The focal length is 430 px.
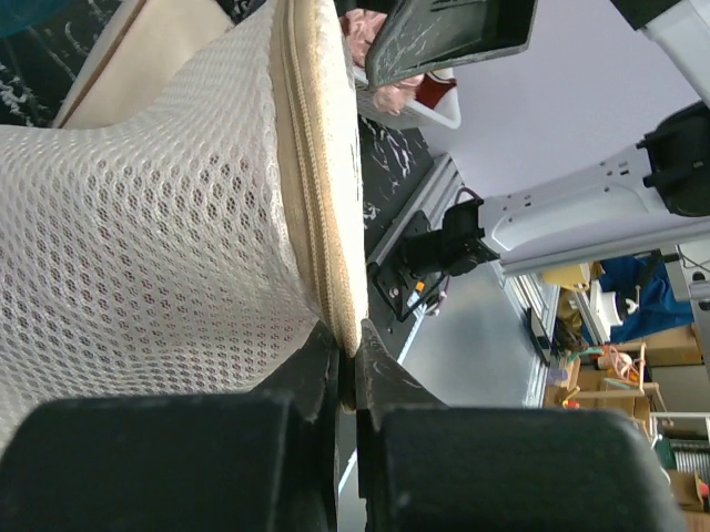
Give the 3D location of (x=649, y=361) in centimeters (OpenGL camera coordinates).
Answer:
(251.5, -78.8, -367.2)

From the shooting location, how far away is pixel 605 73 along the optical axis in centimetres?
68.2

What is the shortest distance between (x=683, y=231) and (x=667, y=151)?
0.429 meters

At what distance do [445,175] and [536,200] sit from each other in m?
0.362

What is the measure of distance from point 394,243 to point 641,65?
46.9 centimetres

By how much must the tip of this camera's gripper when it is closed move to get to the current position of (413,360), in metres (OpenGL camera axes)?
(0.085, -0.114, -0.487)

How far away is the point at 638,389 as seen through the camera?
3244 mm

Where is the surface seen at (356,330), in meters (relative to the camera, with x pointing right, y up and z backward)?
(0.000, -0.016, -0.113)

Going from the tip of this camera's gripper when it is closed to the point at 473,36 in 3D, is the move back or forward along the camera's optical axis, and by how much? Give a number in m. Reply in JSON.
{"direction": "forward", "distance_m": 0.040}

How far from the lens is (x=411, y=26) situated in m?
0.164

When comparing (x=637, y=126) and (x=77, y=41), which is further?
(x=637, y=126)

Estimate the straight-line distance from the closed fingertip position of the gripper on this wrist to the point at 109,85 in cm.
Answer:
20.7

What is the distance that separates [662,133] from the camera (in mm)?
426

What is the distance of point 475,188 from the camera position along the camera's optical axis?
90.5cm

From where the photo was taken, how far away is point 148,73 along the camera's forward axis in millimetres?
250

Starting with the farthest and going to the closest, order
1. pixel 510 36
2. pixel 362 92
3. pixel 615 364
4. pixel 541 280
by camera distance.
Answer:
1. pixel 615 364
2. pixel 541 280
3. pixel 362 92
4. pixel 510 36

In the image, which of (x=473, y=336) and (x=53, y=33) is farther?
(x=473, y=336)

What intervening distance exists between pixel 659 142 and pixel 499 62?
15.17 inches

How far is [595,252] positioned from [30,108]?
883 mm

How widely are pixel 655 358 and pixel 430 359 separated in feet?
12.671

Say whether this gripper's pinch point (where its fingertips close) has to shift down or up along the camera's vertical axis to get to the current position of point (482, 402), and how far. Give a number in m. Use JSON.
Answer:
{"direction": "down", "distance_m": 0.218}

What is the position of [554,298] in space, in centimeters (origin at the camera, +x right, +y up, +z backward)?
(55.9, -8.1, -121.9)

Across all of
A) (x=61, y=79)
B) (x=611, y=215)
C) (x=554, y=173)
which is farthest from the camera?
(x=554, y=173)

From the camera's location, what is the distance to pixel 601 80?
27.16 inches

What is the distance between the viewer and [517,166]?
0.839 m

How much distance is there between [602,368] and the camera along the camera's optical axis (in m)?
3.500

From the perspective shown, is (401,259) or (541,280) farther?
(541,280)
